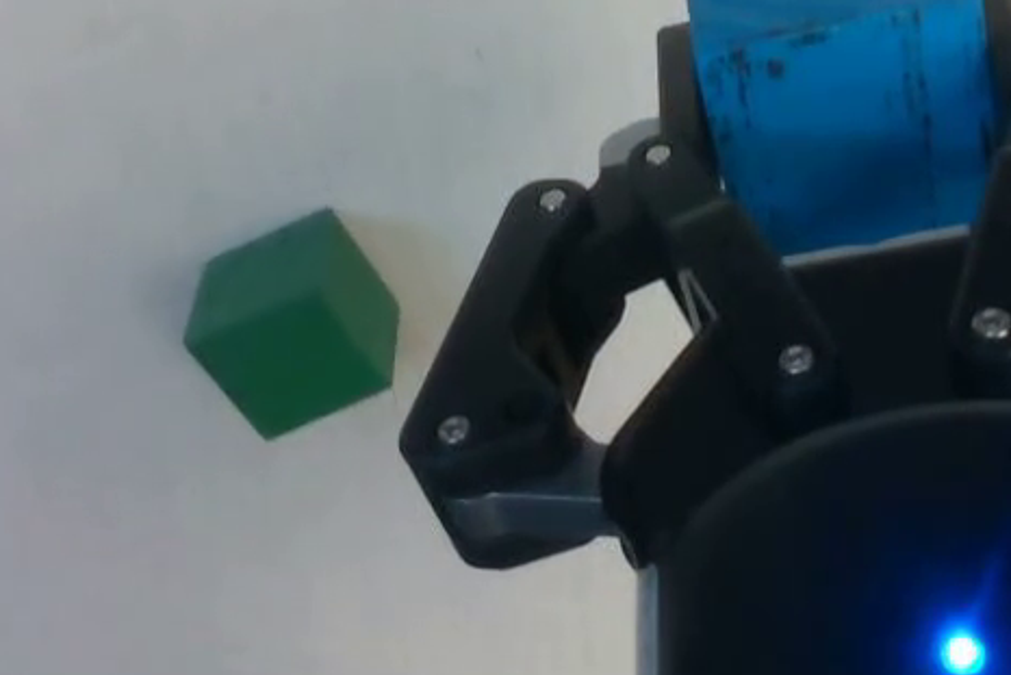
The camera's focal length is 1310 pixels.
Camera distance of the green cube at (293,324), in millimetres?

That's 432 millimeters.

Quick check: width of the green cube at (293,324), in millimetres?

Around 69 millimeters across.

